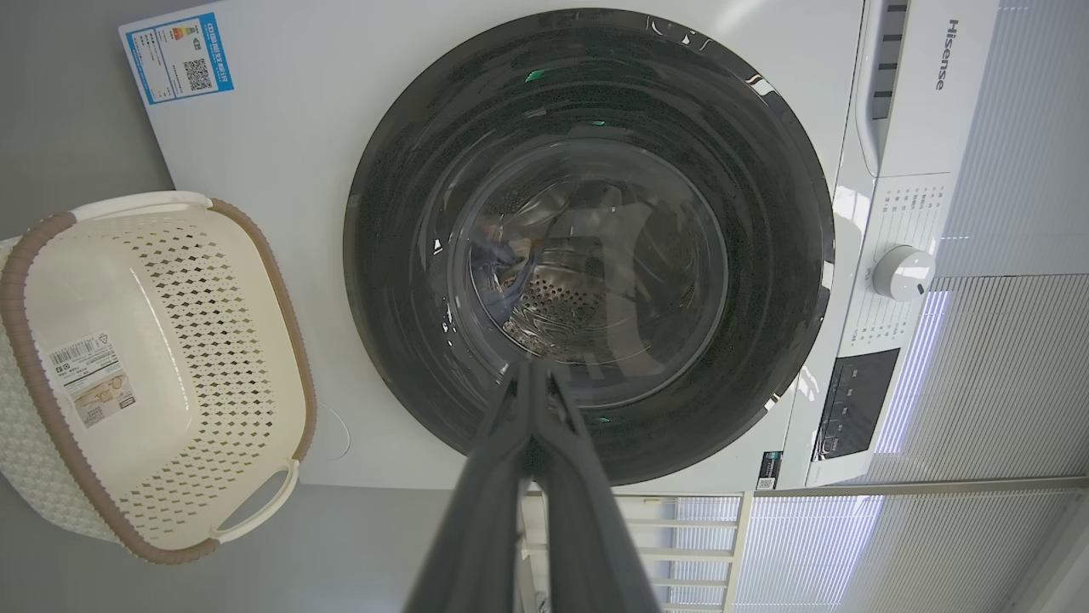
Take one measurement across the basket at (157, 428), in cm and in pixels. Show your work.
True size ≈ 27.5 cm
Edge pixels: (157, 192), (157, 562)
Size in the image = 562 − 192 = 370 px
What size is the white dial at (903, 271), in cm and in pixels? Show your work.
True size ≈ 5.2 cm
Edge pixels: (893, 298), (913, 247)
Size in the image = √((913 − 893)² + (298 − 247)²) = 55 px
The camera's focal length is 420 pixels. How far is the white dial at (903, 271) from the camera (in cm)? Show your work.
Distance = focal length × true size / size in the image = 420 × 5.2 / 55 = 39.7 cm
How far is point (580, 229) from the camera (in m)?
0.44
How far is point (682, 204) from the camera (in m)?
0.40
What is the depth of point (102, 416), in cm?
36.8
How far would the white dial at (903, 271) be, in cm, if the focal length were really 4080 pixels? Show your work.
Distance = focal length × true size / size in the image = 4080 × 5.2 / 55 = 385.7 cm
